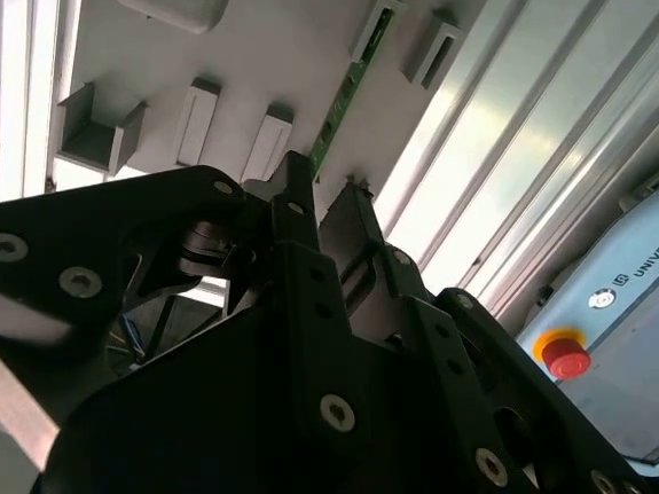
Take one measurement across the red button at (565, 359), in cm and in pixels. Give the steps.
True size ≈ 2.9 cm
Opposite edges: (551, 342), (579, 375)
Apparent size = √((579 − 551)² + (375 − 342)²) = 43 px
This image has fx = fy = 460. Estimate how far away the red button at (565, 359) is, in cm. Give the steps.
Depth = focal length × true size / apparent size = 460 × 2.9 / 43 = 31.0 cm
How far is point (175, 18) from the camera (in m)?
0.125
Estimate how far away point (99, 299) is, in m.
0.070
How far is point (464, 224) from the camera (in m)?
0.329
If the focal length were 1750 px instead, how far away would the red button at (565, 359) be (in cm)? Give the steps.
Depth = focal length × true size / apparent size = 1750 × 2.9 / 43 = 118.0 cm
